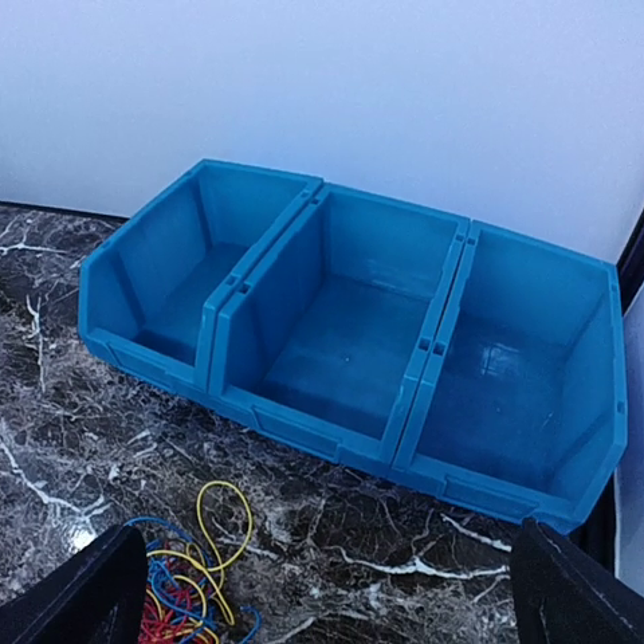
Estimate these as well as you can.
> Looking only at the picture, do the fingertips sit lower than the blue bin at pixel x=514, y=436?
Yes.
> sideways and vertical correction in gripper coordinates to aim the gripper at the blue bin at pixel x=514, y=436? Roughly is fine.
Right by 7 in / down by 7 in.
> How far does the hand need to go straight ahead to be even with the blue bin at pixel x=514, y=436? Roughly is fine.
~10 in.
